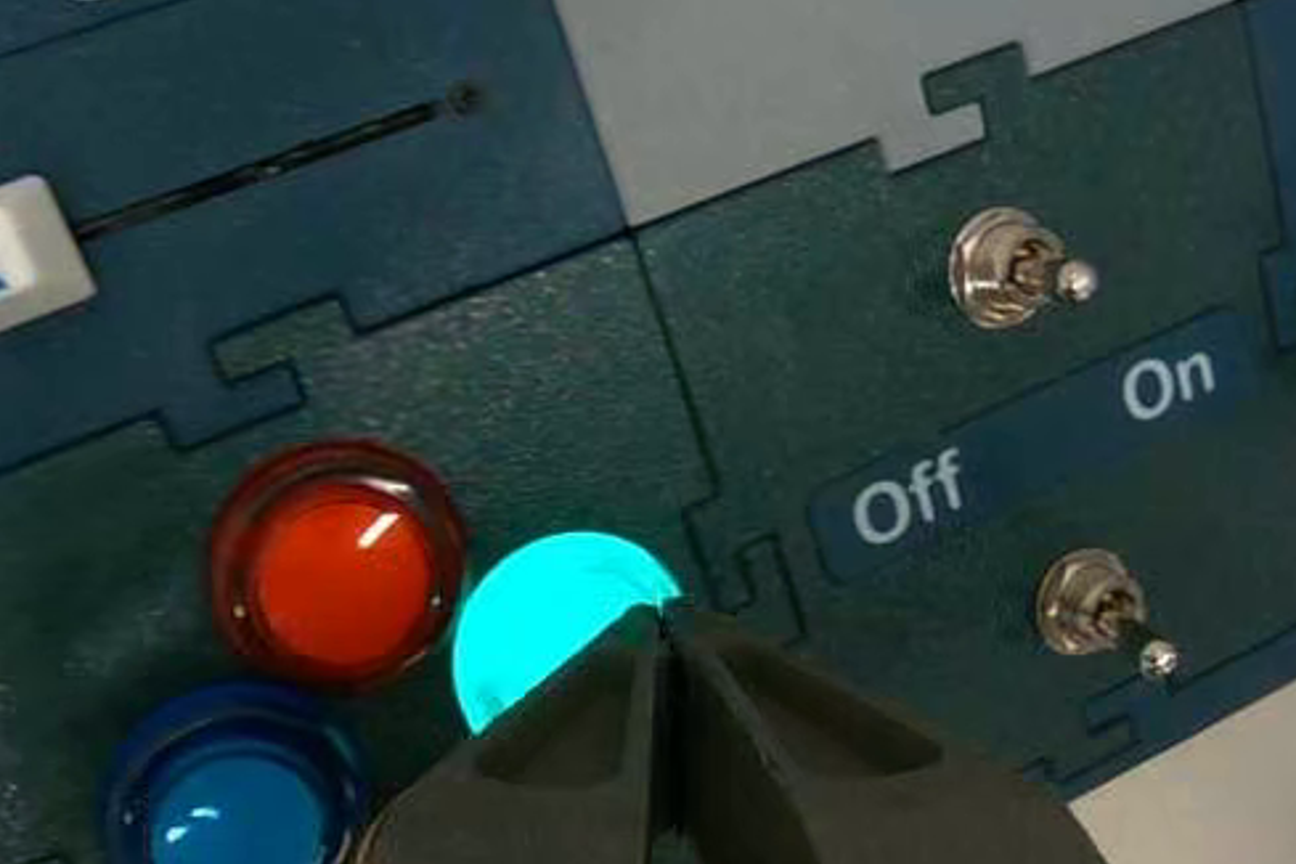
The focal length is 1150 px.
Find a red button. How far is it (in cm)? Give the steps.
Location: (335, 528)
Edges: (213, 565), (459, 565)
Size in pixels = 459 - 213 = 246 px
Actual size: about 2.9 cm
Depth = focal length * actual size / size in pixels = 1150 * 2.9 / 246 = 13.6 cm
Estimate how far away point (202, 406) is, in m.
0.136
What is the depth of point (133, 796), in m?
0.136
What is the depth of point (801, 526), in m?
0.160
